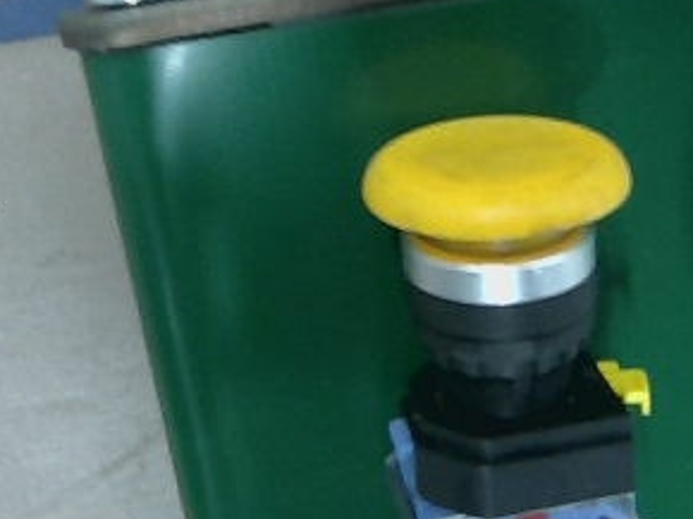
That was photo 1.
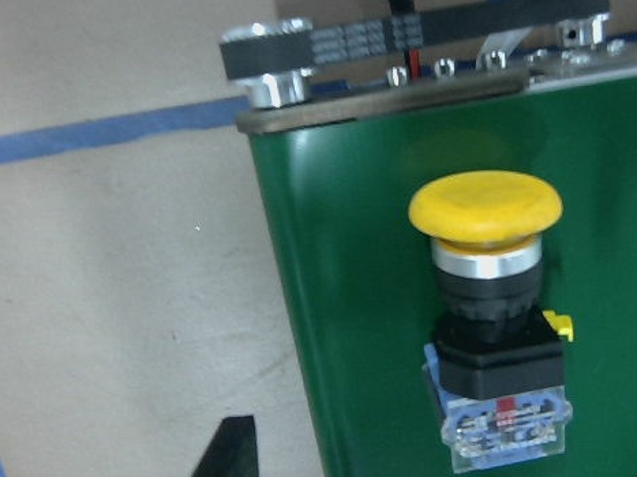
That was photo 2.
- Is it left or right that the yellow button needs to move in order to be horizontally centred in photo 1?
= left
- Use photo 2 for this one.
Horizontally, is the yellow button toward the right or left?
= right
